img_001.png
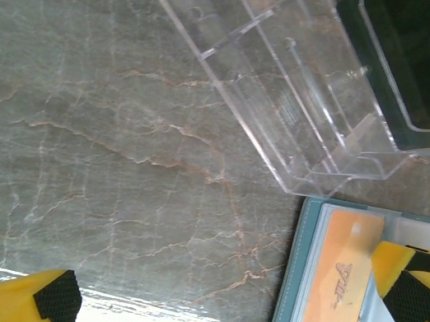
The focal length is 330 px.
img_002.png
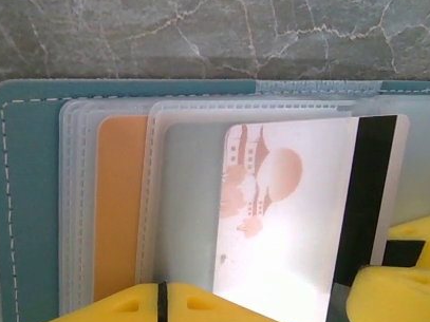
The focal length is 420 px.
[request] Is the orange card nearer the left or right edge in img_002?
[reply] Left.
